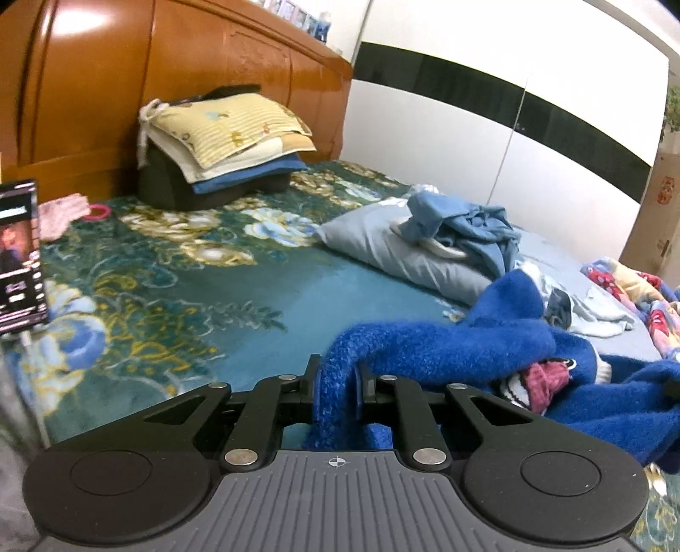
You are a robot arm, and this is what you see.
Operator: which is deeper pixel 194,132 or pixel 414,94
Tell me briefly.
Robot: Pixel 414,94 is more distant.
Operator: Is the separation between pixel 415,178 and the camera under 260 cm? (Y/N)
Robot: Y.
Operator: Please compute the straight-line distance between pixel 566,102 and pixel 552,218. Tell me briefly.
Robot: About 76 cm.
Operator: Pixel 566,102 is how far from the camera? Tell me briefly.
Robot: Looks like 128 cm.
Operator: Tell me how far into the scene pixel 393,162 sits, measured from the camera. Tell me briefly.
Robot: Roughly 180 cm.
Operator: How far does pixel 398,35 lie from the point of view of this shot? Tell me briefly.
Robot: Maybe 150 cm.
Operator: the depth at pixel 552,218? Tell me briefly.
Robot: I'd say 159 cm.
